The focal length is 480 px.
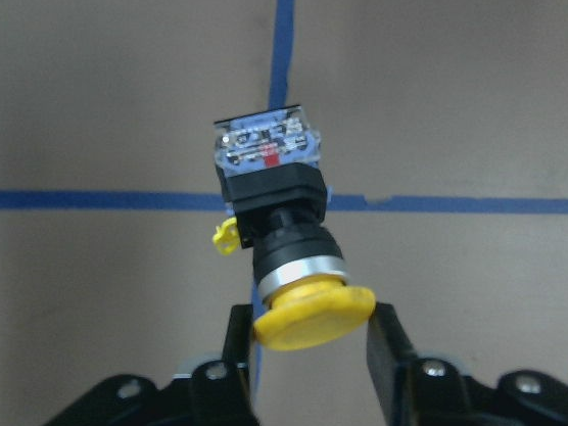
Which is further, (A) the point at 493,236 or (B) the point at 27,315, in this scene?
(A) the point at 493,236

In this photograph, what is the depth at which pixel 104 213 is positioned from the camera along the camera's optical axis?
236 mm

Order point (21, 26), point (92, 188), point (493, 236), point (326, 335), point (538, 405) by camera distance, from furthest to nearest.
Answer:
point (493, 236)
point (92, 188)
point (21, 26)
point (326, 335)
point (538, 405)

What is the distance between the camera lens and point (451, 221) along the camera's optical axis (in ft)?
0.926

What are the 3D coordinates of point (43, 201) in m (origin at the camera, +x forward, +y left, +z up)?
(0.229, 0.116, 0.005)

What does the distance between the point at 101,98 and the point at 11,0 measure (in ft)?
0.173

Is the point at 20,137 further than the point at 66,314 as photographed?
No

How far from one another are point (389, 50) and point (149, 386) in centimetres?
20.2

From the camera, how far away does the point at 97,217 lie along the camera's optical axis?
23.6cm

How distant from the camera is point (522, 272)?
305 mm

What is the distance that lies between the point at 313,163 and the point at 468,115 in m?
0.144

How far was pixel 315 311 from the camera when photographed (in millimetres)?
132

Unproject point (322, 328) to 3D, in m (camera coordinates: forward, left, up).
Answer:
(0.140, -0.011, -0.034)

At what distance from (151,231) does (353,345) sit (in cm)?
14.1

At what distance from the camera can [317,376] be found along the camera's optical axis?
294 millimetres

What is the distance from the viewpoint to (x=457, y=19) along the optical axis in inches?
9.75

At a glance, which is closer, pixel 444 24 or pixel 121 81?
pixel 121 81

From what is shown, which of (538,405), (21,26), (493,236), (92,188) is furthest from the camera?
(493,236)

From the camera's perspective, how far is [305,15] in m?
0.231

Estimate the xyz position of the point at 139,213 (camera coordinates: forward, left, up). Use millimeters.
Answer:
(240, 73, 0)

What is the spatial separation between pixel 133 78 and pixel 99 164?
45 mm

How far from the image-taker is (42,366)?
0.253m

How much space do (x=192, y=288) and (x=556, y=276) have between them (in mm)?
233
